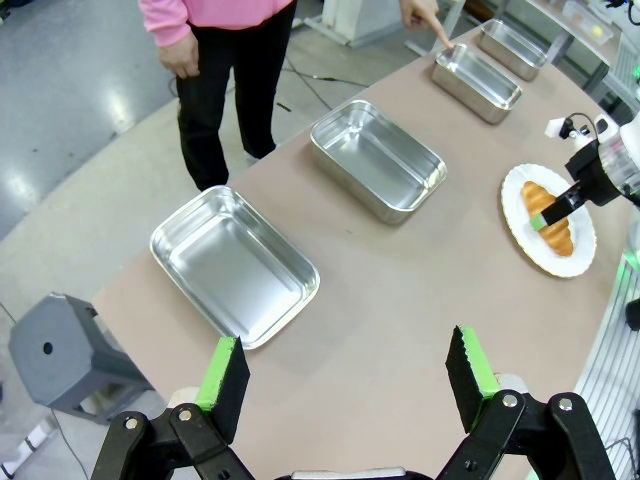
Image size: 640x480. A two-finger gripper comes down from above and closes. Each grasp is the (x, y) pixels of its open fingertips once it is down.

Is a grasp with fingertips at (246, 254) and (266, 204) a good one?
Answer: Yes

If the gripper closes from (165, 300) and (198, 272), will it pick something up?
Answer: Yes

